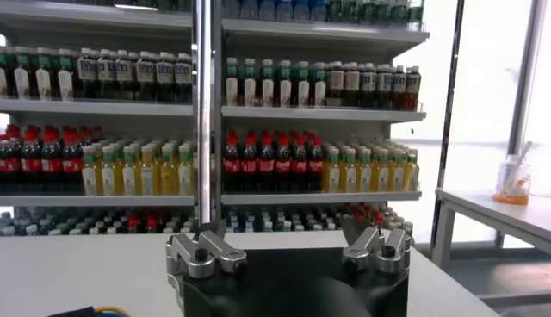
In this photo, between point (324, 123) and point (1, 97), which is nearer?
point (1, 97)

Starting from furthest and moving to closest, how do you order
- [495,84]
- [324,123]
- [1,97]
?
[495,84], [324,123], [1,97]

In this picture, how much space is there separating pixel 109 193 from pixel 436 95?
1874 millimetres

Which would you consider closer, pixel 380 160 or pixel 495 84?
pixel 380 160

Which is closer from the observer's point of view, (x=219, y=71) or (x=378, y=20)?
(x=219, y=71)

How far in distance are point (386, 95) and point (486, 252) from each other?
5.684 feet

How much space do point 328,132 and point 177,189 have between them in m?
0.83

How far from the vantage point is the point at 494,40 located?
1.87 m

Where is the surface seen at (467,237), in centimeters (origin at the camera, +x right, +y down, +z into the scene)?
(142.1, 56.5, 212.8)

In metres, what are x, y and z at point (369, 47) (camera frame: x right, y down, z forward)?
(0.436, -0.547, 1.363)

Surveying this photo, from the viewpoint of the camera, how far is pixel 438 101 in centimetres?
180.3

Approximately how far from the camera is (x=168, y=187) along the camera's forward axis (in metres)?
1.16

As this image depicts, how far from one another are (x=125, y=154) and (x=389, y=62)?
1.38 meters

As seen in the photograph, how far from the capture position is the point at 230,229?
1.22 meters

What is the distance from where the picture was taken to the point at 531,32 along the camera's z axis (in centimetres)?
185.2

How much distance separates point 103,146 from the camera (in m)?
1.18

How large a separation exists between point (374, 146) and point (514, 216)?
621 mm

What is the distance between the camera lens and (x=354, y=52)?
4.757ft

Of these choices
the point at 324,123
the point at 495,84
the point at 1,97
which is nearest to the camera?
the point at 1,97

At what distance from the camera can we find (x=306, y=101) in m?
1.21

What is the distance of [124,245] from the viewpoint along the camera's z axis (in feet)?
1.90

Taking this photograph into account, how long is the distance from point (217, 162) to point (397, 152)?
782 millimetres

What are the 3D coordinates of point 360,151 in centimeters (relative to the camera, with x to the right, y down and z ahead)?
(35.5, -4.7, 124.5)
